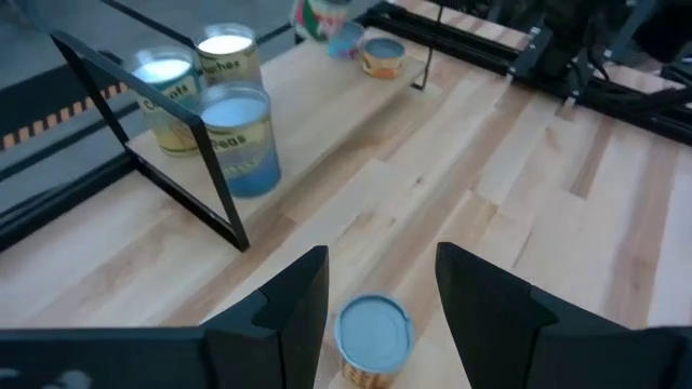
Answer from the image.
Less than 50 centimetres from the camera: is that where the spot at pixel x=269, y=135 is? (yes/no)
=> yes
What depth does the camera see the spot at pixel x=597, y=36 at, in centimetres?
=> 53.4 centimetres, roughly.
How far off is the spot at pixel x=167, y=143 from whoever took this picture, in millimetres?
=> I'd estimate 396 millimetres.
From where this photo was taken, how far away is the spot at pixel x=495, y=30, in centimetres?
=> It's roughly 73.7 centimetres from the lens.
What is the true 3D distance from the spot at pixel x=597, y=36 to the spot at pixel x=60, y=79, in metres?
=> Roughly 2.616 metres in a straight line.
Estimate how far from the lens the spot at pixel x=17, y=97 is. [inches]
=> Somewhere near 75.5 inches.
